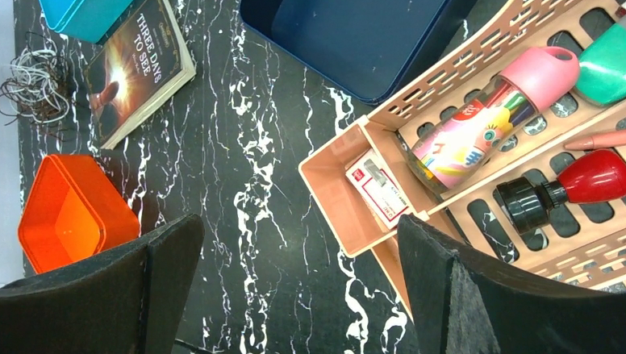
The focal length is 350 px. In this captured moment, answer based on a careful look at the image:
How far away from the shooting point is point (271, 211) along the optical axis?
405 mm

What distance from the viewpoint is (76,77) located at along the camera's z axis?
59.0 centimetres

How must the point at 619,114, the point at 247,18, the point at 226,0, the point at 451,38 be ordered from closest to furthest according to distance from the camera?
the point at 619,114
the point at 451,38
the point at 247,18
the point at 226,0

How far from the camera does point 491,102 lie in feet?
0.828

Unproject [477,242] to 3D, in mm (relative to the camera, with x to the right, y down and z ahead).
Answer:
(142, 56, 298)

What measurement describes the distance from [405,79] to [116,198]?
1.503 ft

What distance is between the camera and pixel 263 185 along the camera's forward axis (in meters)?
0.409

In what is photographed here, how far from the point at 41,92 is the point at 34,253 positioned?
27.3 cm

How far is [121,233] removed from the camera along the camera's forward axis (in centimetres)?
49.9

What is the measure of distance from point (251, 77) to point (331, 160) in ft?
0.571

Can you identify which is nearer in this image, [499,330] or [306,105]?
[499,330]

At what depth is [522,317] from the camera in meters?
0.061

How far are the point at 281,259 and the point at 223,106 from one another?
199 millimetres

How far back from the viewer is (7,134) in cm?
70.1

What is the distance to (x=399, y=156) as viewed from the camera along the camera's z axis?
0.291 m

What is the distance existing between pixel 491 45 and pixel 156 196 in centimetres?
45.0

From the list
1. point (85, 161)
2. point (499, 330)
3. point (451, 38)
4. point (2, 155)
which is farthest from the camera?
point (2, 155)

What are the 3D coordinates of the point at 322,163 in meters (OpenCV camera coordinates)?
(0.008, -0.012, 0.299)

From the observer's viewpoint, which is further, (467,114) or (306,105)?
(306,105)

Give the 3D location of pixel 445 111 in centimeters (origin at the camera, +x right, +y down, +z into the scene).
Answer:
(11.7, -5.8, 30.8)

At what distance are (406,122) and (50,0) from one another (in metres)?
0.580

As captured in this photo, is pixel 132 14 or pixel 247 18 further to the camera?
pixel 132 14

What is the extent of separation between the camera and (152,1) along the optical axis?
478 mm
